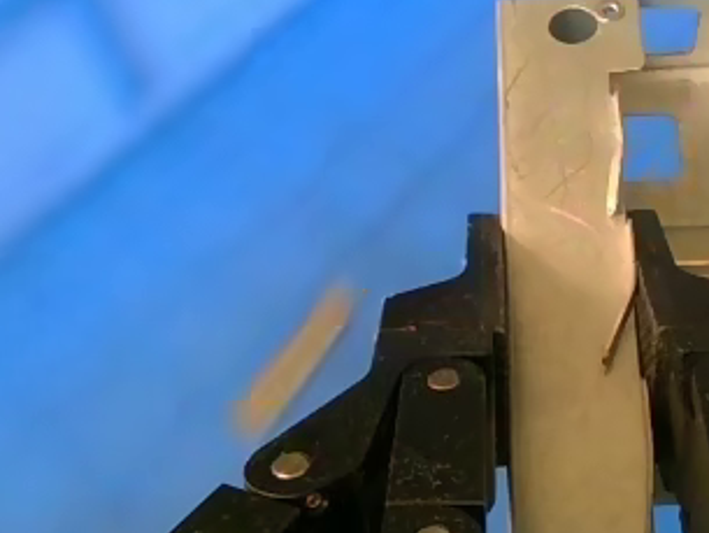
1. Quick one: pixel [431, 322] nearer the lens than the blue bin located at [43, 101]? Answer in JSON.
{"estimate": true}
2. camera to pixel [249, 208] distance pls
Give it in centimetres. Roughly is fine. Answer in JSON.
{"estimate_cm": 36}
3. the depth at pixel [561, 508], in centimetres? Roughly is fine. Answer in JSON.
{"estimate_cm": 14}
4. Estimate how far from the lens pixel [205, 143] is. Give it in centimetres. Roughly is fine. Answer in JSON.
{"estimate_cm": 39}
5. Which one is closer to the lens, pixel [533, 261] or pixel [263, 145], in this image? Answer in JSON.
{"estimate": "pixel [533, 261]"}
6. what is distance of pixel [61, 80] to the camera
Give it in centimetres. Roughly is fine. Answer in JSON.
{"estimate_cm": 37}
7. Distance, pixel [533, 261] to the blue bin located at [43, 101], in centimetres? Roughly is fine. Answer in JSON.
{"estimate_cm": 25}
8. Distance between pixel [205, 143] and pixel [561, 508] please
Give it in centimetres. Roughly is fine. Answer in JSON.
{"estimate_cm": 28}
